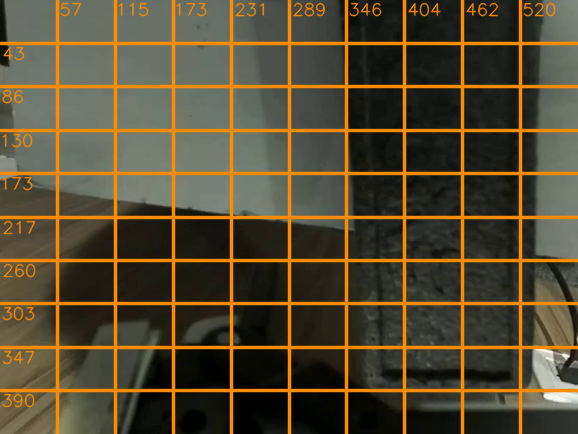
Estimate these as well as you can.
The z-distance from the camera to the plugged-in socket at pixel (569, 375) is 66.6 centimeters.
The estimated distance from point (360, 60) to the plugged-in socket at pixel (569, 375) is 66.1 centimeters.
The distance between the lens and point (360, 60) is 14.1 centimeters.
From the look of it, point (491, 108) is 13.6 centimeters from the camera.
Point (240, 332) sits 11.6 centimeters from the camera.
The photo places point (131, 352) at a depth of 10.7 centimeters.
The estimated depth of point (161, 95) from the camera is 19.1 centimeters.
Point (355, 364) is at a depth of 64.6 centimeters.
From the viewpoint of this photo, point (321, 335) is 70.4 centimeters away.
